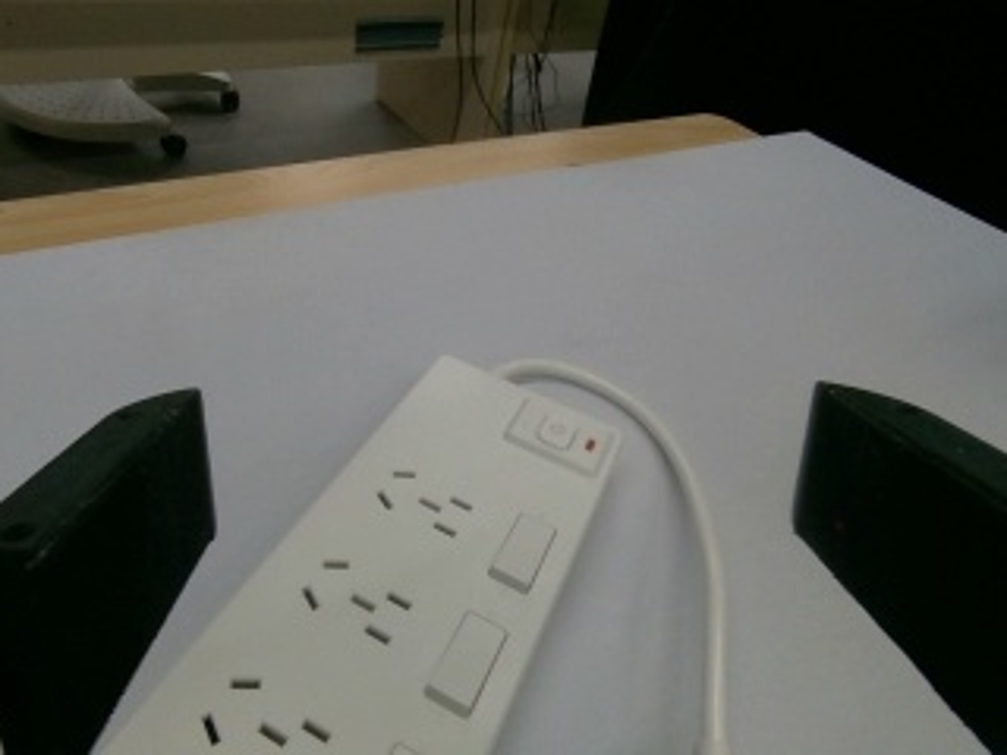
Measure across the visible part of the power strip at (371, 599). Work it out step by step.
Real size ≈ 8.4 cm
Opposite edges: (293, 532), (504, 712)
Size in pixels = √((504 - 293)² + (712 - 532)²) = 277 px
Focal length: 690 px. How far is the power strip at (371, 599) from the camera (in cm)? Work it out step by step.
Distance = focal length · real size / size in pixels = 690 · 8.4 / 277 = 20.9 cm
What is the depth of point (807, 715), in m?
0.222
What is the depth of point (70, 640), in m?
0.067
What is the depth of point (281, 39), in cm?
139.6
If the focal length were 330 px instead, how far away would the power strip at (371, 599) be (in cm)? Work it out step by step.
Distance = focal length · real size / size in pixels = 330 · 8.4 / 277 = 10.0 cm
